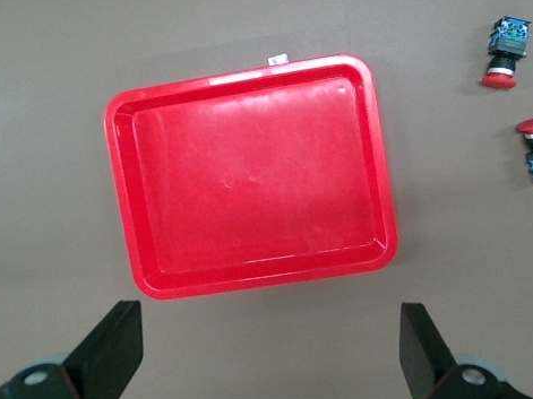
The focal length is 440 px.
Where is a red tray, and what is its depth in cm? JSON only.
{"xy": [120, 197], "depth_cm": 53.7}
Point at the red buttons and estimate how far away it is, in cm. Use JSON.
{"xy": [505, 53], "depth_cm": 51.1}
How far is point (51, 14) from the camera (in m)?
0.56
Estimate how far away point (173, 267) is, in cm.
57.0
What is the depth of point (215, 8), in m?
0.55
